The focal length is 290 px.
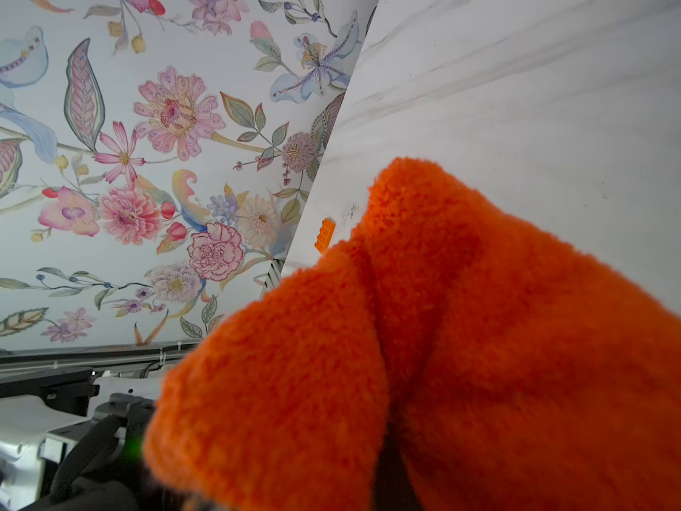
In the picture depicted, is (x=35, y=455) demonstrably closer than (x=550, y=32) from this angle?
Yes

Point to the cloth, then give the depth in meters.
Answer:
(475, 353), 0.068 meters

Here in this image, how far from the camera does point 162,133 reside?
0.550 metres

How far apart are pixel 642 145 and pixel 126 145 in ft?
2.382

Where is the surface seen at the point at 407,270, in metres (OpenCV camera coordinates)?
(0.017, 0.003, 0.071)

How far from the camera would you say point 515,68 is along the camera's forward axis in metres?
0.314

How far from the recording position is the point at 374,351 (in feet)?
0.218

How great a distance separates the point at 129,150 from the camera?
53.9 centimetres

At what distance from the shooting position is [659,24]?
0.736 feet

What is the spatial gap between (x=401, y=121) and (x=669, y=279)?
0.358m

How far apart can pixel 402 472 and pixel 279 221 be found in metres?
0.733

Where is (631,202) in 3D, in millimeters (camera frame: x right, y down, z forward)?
(239, -41, 230)

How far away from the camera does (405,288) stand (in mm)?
71

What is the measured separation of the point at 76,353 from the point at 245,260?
420 millimetres

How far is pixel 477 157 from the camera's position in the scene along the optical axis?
0.342 metres

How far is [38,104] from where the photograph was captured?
0.453 metres

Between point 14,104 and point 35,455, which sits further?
point 14,104

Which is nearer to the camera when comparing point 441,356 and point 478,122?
point 441,356
